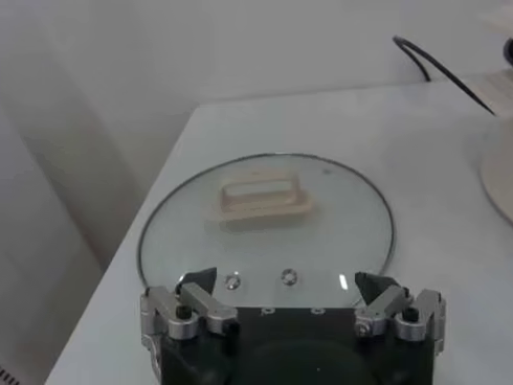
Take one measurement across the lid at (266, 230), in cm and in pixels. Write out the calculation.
True span ~ 28.0 cm
Opposite edges: (143, 230), (393, 230)
Span in pixels = 393 - 143 = 250 px
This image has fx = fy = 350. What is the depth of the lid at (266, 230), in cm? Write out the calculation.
Depth = focal length * true span / span in pixels = 350 * 28.0 / 250 = 39.2 cm
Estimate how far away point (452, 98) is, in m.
0.59
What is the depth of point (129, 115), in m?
0.71
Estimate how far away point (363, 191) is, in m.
0.42
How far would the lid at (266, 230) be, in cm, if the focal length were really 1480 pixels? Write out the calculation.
Depth = focal length * true span / span in pixels = 1480 * 28.0 / 250 = 165.8 cm
